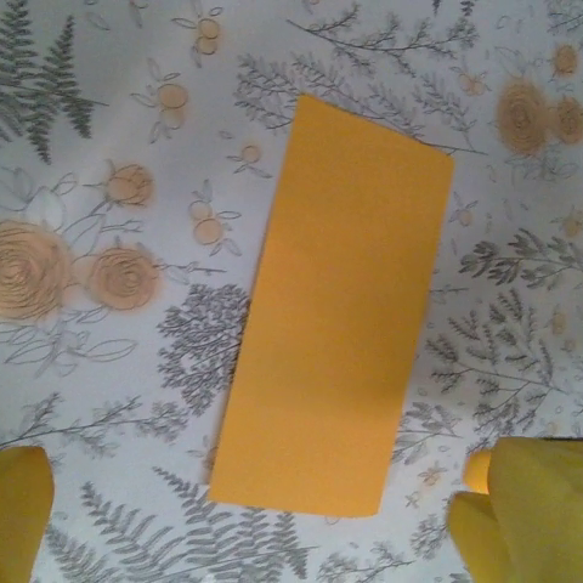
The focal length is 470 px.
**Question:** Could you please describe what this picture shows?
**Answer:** A plain yellow-orange, roughly rectangular flat item lies on a pale surface printed with ferns, sprigs and peach-coloured flowers, with yellow gripper parts visible at the lower corners.

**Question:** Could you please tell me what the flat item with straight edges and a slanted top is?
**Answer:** It looks like a flat, plain yellow-orange piece of paper, card or cloth, though its exact identity isn't certain.

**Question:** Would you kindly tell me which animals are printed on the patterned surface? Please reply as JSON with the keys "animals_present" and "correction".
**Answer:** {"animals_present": false, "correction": "The surface is printed with flowers, leaves and ferns, not animals."}

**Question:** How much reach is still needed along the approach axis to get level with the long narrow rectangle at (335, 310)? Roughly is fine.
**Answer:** 14 cm

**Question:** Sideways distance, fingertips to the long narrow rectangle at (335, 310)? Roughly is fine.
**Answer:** right: 4 cm

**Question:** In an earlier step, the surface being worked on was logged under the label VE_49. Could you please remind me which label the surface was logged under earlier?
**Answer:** It was VE_49.

